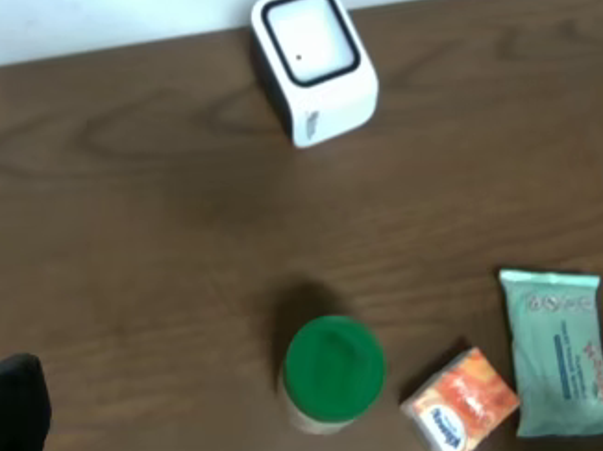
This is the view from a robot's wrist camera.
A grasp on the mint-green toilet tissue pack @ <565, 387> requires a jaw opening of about 69 mm.
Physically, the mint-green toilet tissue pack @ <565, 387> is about 128 mm in length.
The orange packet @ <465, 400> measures 72 mm across.
